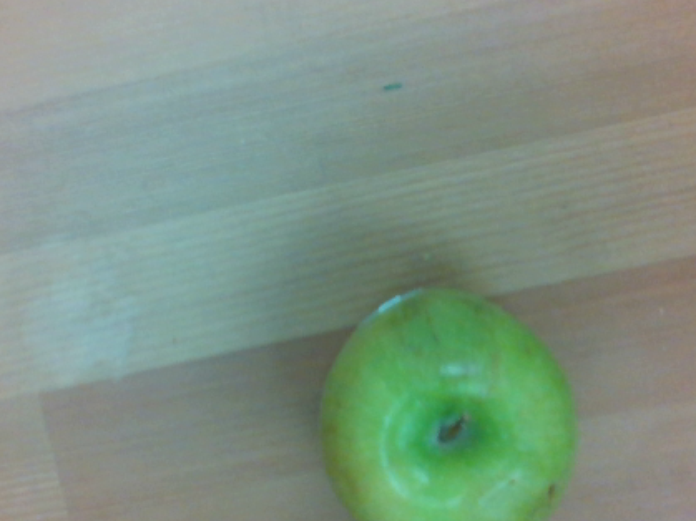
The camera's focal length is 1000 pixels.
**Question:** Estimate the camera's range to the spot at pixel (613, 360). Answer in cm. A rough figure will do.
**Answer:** roughly 31 centimeters

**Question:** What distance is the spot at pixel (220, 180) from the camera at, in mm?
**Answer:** roughly 298 millimeters

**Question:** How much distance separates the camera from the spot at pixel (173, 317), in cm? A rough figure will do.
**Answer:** roughly 30 centimeters

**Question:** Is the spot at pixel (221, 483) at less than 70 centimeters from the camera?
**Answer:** yep

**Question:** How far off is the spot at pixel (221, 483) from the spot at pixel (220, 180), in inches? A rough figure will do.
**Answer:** roughly 4 inches

